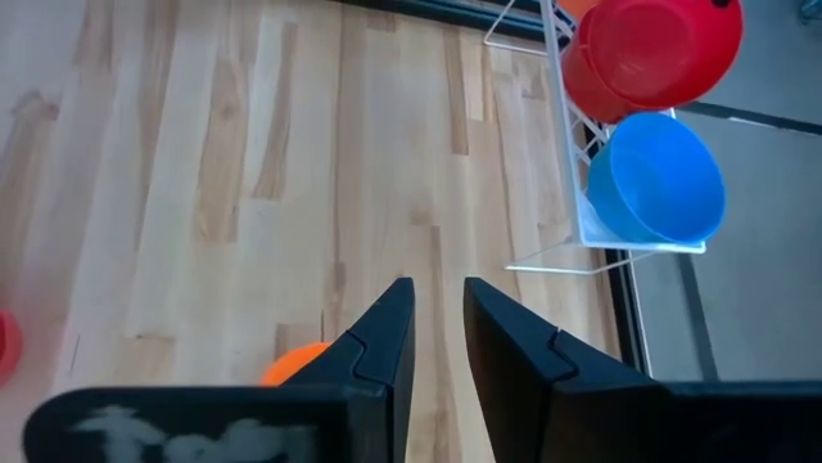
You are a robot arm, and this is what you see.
Query: fingers to the blue bowl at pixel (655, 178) how far
Reply in plain English.
Result: The blue bowl sits 37.1 cm from the gripper's fingertips.
